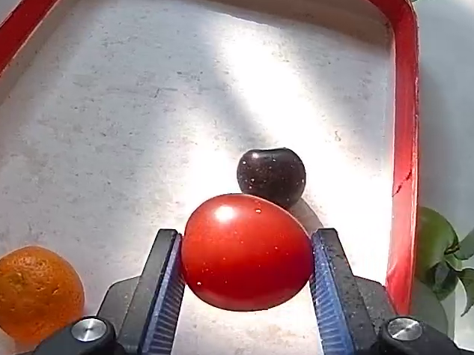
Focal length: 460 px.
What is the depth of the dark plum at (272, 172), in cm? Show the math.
Physical span ≈ 2.9 cm
Endpoints: (239, 160), (305, 185)
Span in the image = √((305 - 239)² + (185 - 160)²) = 71 px
Depth = focal length · physical span / span in the image = 460 · 2.9 / 71 = 18.8 cm
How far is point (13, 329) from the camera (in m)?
0.13
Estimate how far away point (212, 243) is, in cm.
10.8
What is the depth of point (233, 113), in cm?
22.7
